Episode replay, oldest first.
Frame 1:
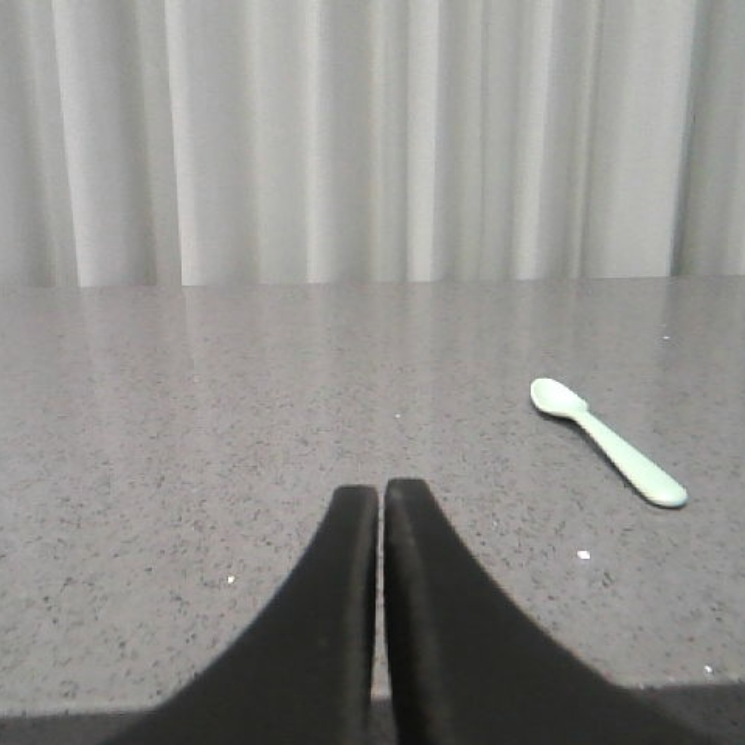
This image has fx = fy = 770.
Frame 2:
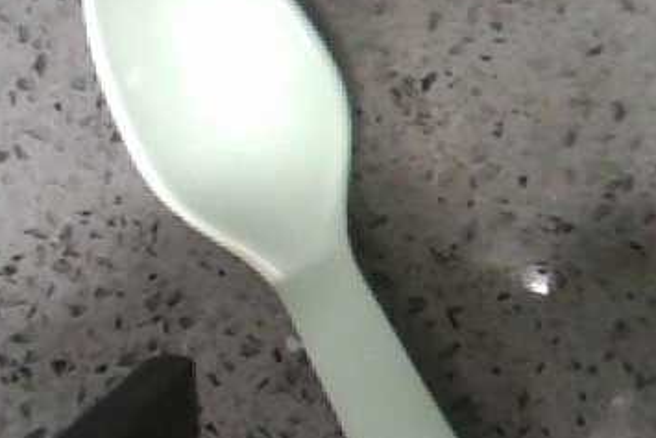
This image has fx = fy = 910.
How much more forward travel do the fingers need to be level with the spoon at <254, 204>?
26 mm.
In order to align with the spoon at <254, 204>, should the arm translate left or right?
Left.
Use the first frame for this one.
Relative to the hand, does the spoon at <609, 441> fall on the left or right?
Right.
